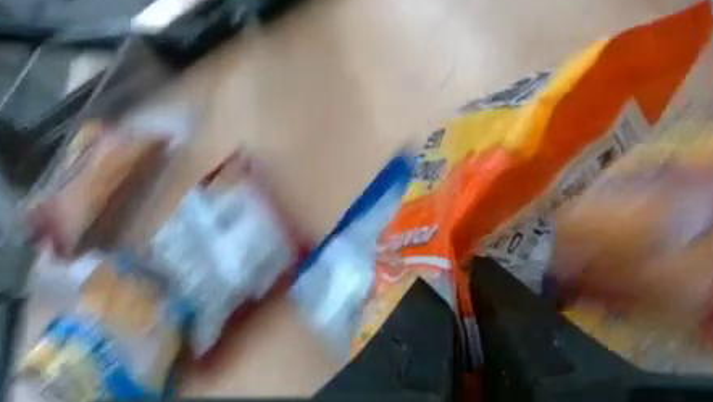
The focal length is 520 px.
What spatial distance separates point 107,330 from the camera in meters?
0.370

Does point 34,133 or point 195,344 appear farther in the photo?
point 34,133

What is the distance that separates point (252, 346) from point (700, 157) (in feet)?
0.917

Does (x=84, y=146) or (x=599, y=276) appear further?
(x=84, y=146)

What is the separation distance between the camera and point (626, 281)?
0.641 feet

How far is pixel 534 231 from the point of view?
10.5cm

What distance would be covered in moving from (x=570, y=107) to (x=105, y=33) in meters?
0.573

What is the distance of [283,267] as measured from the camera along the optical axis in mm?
349

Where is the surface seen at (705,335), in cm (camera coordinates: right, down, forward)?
(13.1, 5.0, 18.3)

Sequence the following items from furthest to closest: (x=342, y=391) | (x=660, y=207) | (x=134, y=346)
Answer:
(x=134, y=346)
(x=660, y=207)
(x=342, y=391)

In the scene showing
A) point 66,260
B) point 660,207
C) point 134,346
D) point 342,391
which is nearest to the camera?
point 342,391

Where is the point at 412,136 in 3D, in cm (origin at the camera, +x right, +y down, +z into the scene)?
(4.0, -4.5, 36.6)

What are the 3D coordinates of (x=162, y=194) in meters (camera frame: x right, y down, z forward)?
(-0.176, -0.006, 0.494)

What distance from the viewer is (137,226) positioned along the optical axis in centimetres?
48.1

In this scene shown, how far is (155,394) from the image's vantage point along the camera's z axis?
13.77 inches

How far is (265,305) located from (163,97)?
32.7 centimetres

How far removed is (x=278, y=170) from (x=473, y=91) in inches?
6.58

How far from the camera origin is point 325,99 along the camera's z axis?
0.439m

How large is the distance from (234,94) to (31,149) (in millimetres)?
266

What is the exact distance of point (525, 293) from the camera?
85 mm

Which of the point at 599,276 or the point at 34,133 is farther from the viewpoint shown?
the point at 34,133

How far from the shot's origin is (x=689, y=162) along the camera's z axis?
19.6cm

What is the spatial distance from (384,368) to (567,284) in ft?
0.584
